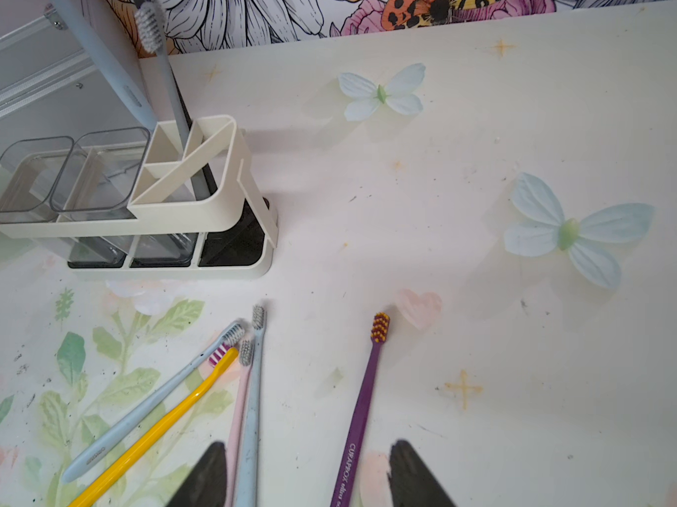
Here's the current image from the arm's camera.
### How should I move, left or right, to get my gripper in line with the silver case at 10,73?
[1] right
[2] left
2

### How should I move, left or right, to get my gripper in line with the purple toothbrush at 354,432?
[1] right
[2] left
1

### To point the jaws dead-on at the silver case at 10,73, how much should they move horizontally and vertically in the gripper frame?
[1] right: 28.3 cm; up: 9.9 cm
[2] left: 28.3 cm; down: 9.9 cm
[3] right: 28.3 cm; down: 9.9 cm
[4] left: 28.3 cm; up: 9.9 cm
4

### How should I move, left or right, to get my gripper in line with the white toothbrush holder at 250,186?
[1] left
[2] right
1

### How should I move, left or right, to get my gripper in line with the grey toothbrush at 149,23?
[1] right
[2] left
2

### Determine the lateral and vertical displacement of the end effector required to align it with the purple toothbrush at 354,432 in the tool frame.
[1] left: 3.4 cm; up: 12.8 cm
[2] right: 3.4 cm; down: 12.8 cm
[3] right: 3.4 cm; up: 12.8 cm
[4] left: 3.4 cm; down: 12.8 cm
2

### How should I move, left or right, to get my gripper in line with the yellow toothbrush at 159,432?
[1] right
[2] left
2

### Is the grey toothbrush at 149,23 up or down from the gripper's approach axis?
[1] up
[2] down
1

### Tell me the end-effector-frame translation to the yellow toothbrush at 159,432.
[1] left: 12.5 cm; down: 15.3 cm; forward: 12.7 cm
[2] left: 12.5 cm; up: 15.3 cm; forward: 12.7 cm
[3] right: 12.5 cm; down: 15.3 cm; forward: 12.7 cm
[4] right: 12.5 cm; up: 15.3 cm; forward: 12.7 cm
1

